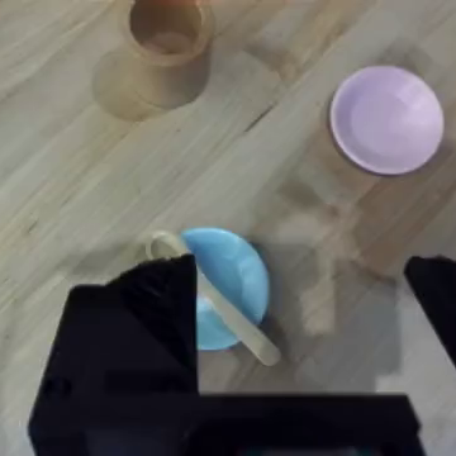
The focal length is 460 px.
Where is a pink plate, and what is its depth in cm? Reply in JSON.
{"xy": [385, 105], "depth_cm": 33.0}
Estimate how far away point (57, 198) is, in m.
0.316
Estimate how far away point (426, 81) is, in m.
0.340
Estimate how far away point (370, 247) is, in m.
0.317
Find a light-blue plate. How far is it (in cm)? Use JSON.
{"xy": [228, 259], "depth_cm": 30.6}
